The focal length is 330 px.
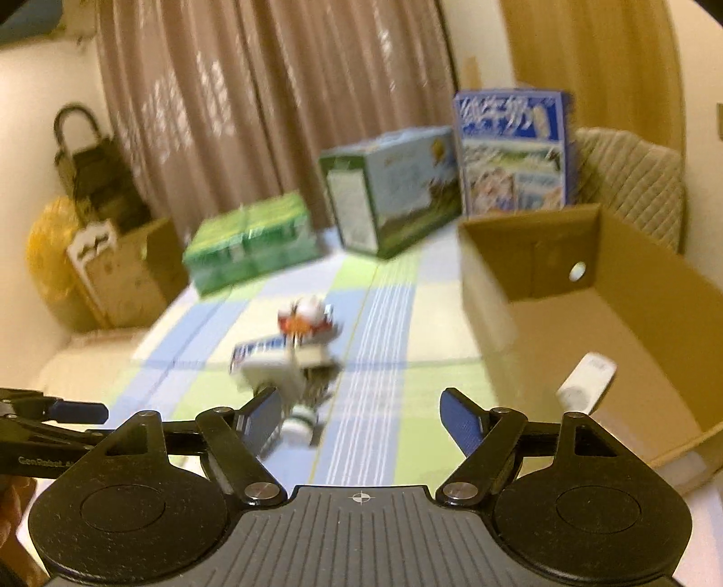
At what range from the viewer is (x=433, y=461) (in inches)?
10.96

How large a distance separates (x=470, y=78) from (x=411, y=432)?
1.04 meters

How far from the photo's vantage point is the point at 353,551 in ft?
0.14

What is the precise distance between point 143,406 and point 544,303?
1.942 feet

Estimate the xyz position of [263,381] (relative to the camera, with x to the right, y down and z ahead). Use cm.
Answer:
(-10.8, 7.7, 36.3)

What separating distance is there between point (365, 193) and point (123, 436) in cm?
53.8

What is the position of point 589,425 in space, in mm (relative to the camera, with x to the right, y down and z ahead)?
(62, 31, 73)

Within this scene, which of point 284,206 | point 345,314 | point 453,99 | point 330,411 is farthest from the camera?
point 284,206

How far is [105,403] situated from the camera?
42.5 centimetres

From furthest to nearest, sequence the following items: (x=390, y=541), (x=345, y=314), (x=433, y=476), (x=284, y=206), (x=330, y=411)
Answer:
(x=284, y=206), (x=345, y=314), (x=330, y=411), (x=433, y=476), (x=390, y=541)

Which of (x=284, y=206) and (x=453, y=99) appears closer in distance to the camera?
(x=453, y=99)

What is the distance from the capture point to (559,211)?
35.7cm

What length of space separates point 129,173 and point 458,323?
7.114 feet

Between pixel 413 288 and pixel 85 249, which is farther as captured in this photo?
pixel 85 249

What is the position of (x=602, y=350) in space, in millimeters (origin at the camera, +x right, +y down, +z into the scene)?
(286, 45, 325)

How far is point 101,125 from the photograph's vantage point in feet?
4.57

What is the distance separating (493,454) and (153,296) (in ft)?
4.50

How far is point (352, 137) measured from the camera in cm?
139.4

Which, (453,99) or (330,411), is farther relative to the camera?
(453,99)

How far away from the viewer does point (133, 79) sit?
48.93 inches

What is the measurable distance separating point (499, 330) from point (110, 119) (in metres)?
2.35

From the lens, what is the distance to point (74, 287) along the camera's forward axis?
1.16m

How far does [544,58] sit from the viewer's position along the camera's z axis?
0.48m
